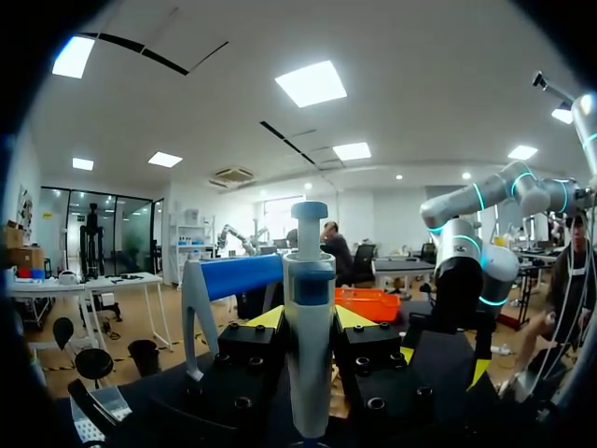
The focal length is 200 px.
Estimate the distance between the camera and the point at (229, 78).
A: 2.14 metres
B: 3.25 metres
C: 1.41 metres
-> C: 1.41 metres
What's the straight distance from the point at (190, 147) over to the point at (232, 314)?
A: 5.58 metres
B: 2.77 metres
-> B: 2.77 metres
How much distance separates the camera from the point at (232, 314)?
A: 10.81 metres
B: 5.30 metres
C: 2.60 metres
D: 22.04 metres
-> C: 2.60 metres
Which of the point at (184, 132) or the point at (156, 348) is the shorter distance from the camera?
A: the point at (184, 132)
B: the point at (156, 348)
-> B: the point at (156, 348)
